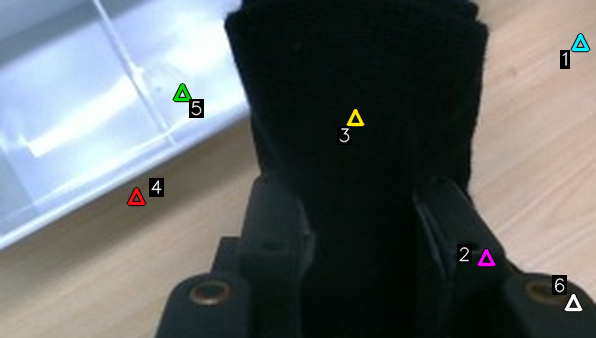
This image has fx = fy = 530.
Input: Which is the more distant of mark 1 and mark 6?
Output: mark 1
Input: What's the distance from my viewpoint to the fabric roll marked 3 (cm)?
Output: 8.5
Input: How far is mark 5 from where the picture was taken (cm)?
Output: 22.9
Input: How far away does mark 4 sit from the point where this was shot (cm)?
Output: 22.5
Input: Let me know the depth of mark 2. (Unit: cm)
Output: 7.3
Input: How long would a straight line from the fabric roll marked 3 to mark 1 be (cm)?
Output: 25.4
